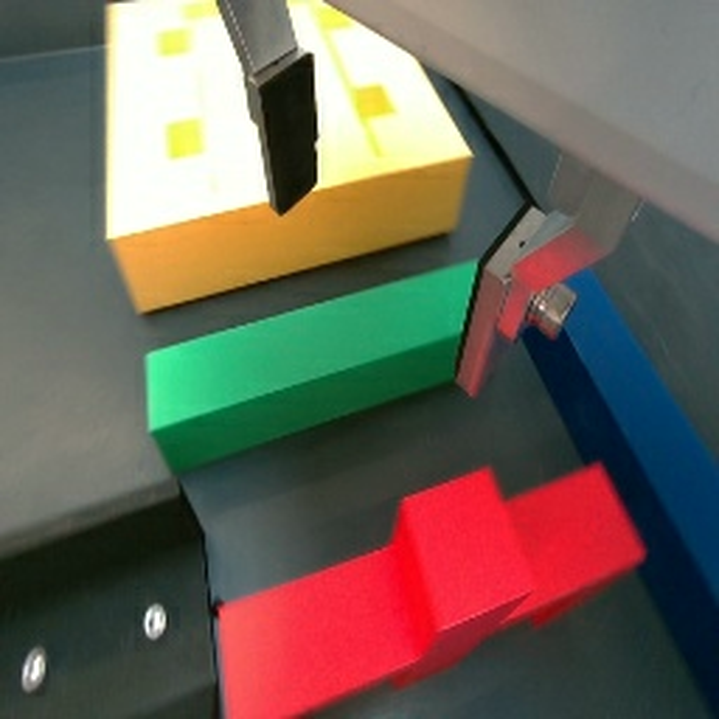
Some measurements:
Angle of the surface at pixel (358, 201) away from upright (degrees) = 1
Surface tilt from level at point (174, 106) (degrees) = 1
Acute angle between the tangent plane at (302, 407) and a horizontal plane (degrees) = 90
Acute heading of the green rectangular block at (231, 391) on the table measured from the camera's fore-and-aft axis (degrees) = 68
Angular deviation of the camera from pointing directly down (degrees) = 36
